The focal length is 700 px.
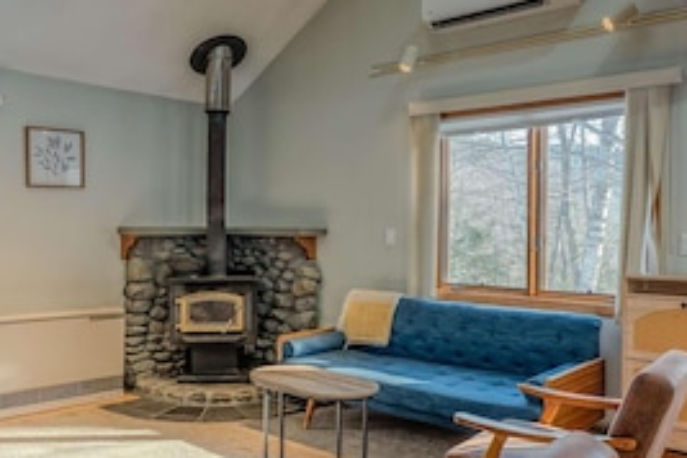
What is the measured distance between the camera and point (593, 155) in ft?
13.9

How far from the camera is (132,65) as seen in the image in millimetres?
5155

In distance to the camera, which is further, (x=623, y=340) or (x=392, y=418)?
(x=392, y=418)

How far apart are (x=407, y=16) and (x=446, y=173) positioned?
3.75ft

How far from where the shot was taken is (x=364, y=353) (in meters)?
4.64

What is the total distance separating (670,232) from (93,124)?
3.99 m

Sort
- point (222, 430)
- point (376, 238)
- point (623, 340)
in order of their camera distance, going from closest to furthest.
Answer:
1. point (623, 340)
2. point (222, 430)
3. point (376, 238)

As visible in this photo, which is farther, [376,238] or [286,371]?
[376,238]

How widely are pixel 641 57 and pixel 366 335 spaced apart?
2.40 meters

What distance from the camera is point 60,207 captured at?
5012 millimetres

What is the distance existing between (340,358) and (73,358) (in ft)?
6.30

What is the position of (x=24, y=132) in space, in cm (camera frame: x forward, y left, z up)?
(481, 223, 67)

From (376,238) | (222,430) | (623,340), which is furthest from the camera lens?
(376,238)

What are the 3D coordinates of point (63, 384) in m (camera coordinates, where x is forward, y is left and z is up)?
(4.80, 1.95, -1.08)

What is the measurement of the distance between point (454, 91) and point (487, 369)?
72.1 inches

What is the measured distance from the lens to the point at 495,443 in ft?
8.24

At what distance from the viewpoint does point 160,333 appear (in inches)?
214

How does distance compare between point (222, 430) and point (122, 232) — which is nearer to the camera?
point (222, 430)

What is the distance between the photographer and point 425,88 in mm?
4834

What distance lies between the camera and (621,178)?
4.06 metres

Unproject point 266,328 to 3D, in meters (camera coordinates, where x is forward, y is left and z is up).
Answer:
(5.63, 0.63, -0.80)

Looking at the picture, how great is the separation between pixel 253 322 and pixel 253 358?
38 centimetres

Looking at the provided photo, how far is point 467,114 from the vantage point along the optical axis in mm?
4669
